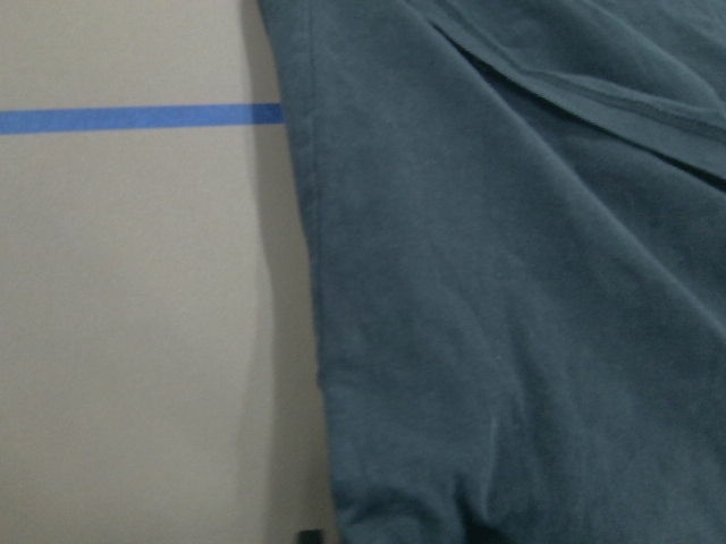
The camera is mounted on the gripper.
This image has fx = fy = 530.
> Range to the surface at (x=445, y=196)?
21.2 cm.
> dist the surface at (x=557, y=362) to the surface at (x=235, y=373)?
Estimated: 11.6 cm.
> Which is at a greater distance from the camera, the surface at (x=235, y=373) or the surface at (x=557, y=362)?
The surface at (x=557, y=362), it's more distant.
> How much distance separates the camera from the surface at (x=402, y=130)?
Depth: 21.8 cm.
> Which one is more in the foreground, the surface at (x=340, y=84) or the surface at (x=92, y=253)?
The surface at (x=92, y=253), by the look of it.
